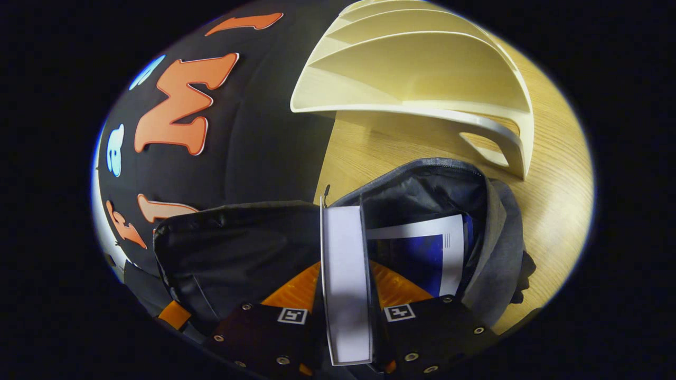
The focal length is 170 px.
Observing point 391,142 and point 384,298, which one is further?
point 391,142

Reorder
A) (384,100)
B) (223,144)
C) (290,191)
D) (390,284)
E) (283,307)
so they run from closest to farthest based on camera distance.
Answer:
(283,307), (390,284), (384,100), (223,144), (290,191)

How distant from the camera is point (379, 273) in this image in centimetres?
11.4

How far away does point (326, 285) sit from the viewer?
0.101 meters

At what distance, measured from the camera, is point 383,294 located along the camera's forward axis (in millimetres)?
85

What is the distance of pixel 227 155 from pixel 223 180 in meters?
0.088

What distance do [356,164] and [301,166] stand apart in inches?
8.85

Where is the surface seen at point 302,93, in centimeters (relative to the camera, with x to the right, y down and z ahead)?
(-4.7, -14.9, 17.9)

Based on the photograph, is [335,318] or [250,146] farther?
[250,146]

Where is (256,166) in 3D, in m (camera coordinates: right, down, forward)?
(-0.250, -0.097, 0.466)

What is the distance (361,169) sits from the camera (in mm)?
373

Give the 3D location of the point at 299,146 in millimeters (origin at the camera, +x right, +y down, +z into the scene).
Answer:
(-125, -172, 504)

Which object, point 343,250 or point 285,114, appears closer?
point 343,250

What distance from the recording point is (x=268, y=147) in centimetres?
45.5

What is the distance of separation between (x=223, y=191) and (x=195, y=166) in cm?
13.4

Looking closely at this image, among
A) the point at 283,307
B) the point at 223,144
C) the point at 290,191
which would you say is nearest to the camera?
the point at 283,307

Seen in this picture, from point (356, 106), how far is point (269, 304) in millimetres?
154

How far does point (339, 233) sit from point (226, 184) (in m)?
0.474

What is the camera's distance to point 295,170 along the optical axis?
1.776 ft

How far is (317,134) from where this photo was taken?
0.512 m

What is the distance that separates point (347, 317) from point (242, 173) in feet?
1.645

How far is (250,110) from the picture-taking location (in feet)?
1.213

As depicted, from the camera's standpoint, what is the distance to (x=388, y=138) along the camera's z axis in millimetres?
292
